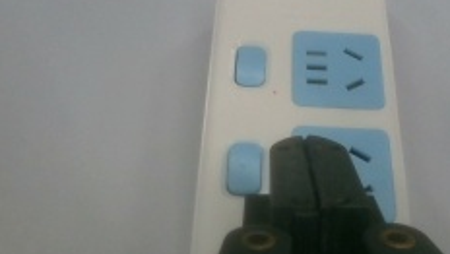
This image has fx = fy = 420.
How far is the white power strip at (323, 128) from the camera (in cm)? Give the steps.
Actual span ≈ 7.0 cm
Edge pixels: (204, 128), (398, 128)
Span in the image = 398 - 204 = 194 px
Depth = focal length · actual span / span in the image = 420 · 7.0 / 194 = 15.2 cm
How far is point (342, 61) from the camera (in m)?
0.164
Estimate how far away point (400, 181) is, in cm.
14.6
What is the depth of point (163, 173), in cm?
17.4
